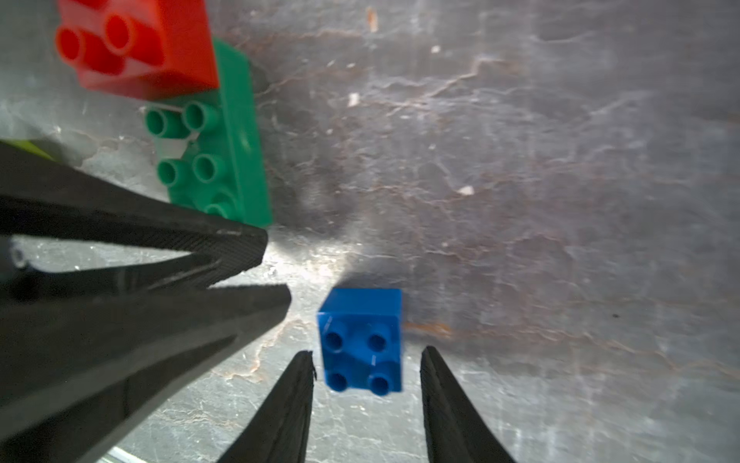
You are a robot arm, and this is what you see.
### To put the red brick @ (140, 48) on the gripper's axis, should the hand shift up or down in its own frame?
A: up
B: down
A

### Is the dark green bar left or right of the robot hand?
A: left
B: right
A

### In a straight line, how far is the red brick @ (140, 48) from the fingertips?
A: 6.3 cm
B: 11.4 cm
B

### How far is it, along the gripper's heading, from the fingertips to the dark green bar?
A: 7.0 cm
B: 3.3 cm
B

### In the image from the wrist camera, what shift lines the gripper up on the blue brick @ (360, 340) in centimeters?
Left: 0.2 cm / up: 0.9 cm.

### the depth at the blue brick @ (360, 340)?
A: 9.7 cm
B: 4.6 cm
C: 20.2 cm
A

